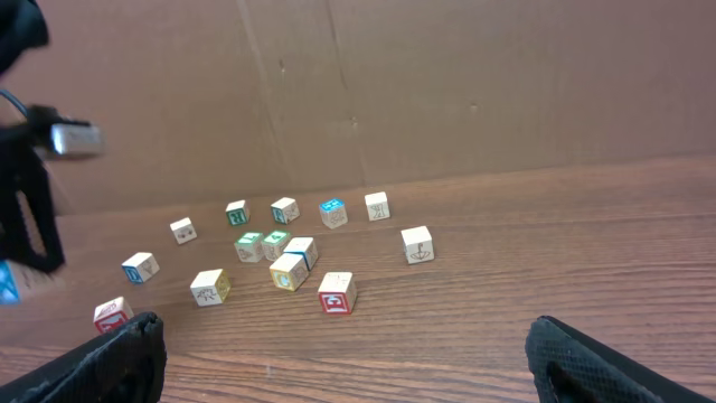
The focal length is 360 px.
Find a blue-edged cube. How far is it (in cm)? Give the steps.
Position in the image: (302, 245)
Opposite edges: (291, 239), (317, 258)
Span in pixels = √((317 − 291)² + (258 − 239)²) = 32 px
Physical span ≈ 4.1 cm
Depth = focal length × physical span / span in pixels = 360 × 4.1 / 32 = 46.1 cm
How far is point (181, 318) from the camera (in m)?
0.42
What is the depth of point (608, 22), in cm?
47.6
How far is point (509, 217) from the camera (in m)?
0.47
